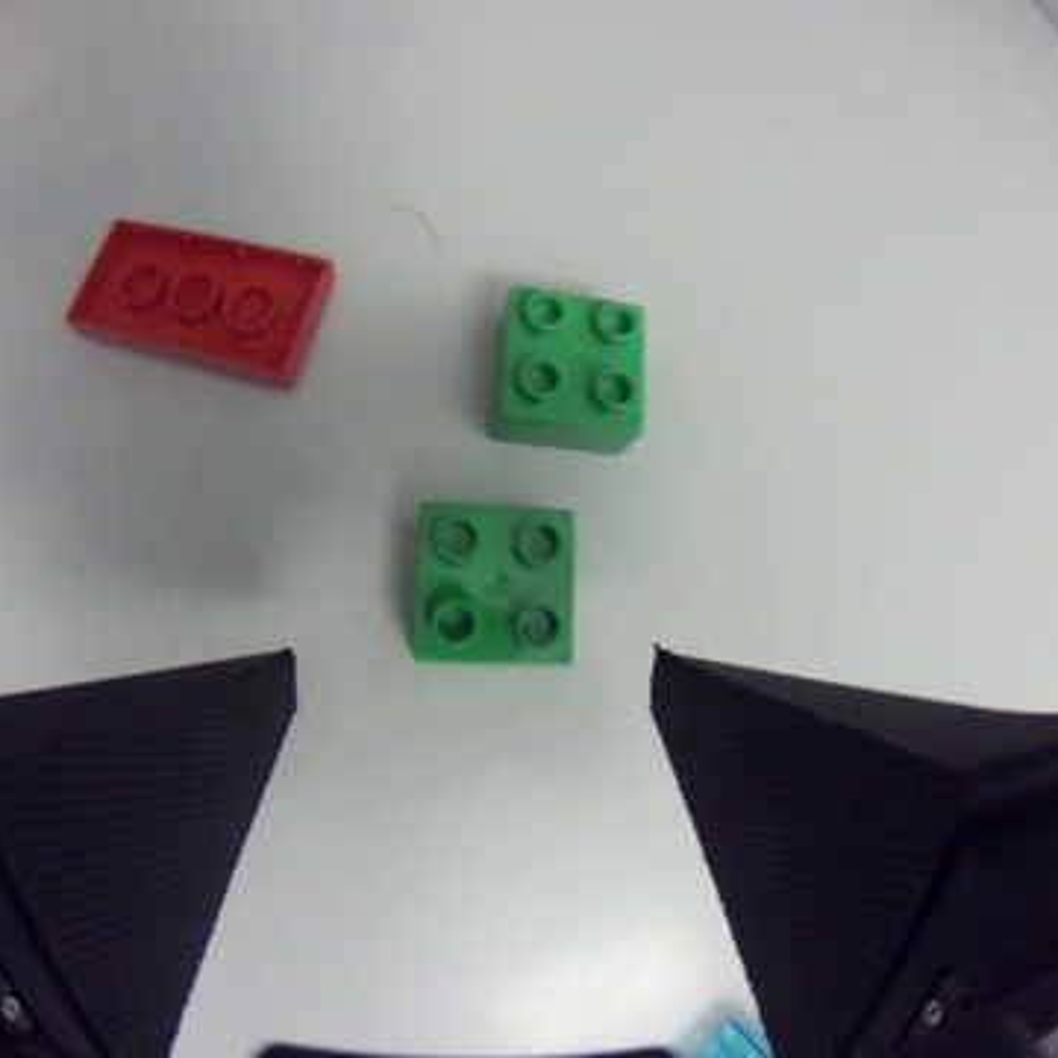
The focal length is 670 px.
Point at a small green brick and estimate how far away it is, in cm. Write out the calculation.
Pixel: (495, 577)
Endpoints: (412, 581), (574, 581)
Span in pixels = 574 - 412 = 162 px
True span ≈ 3.1 cm
Distance from the camera = focal length · true span / span in pixels = 670 · 3.1 / 162 = 12.8 cm
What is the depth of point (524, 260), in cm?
16.7
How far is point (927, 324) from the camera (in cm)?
17.9
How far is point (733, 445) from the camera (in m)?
0.162
